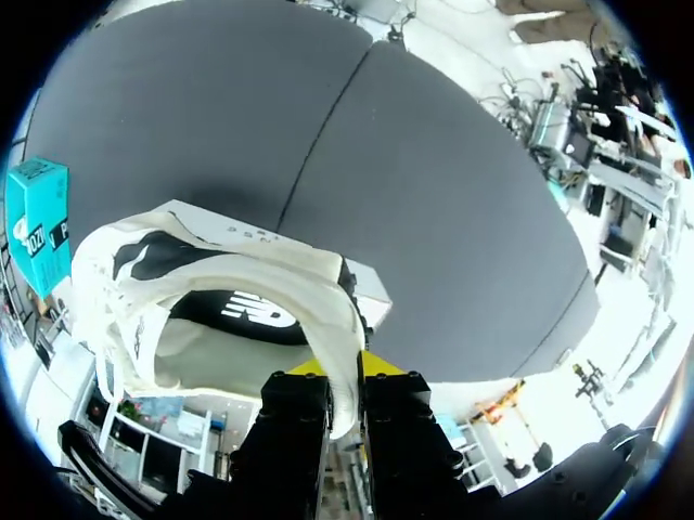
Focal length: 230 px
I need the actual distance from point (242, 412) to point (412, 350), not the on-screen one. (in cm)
228.2
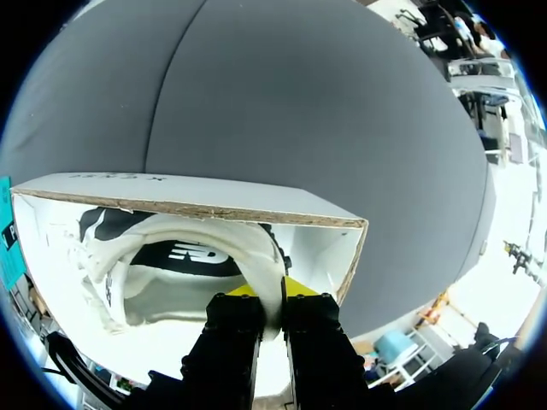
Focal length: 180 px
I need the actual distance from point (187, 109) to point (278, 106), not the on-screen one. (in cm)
9.1
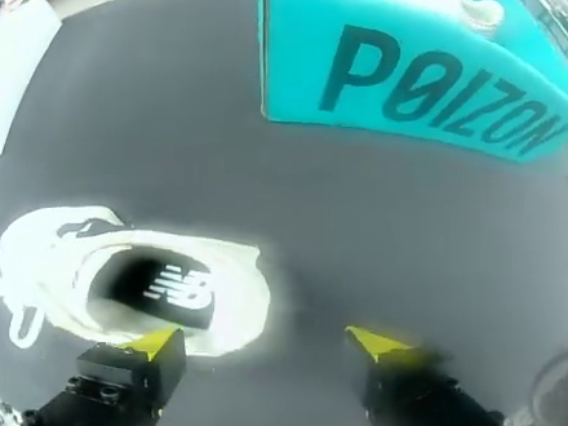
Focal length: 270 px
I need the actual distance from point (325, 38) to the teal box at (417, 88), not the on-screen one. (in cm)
9.4
